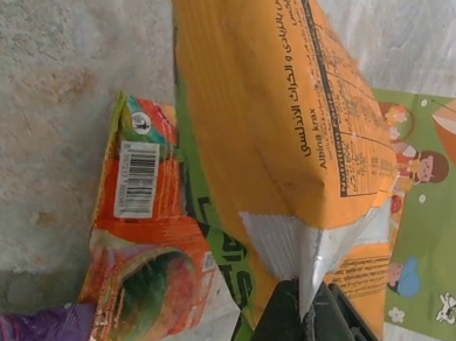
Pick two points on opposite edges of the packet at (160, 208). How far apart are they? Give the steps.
True size ≈ 12.4 cm
Endpoints: (154, 340), (165, 107)
Apparent size = √((165 - 154)² + (340 - 107)²) = 233 px
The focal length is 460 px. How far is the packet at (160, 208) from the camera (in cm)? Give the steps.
Distance = focal length × true size / apparent size = 460 × 12.4 / 233 = 24.5 cm
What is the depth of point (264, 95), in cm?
9.0
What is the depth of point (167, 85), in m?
0.251
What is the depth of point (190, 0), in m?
0.094
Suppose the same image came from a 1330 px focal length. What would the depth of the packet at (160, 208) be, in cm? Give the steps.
Distance = focal length × true size / apparent size = 1330 × 12.4 / 233 = 70.8 cm
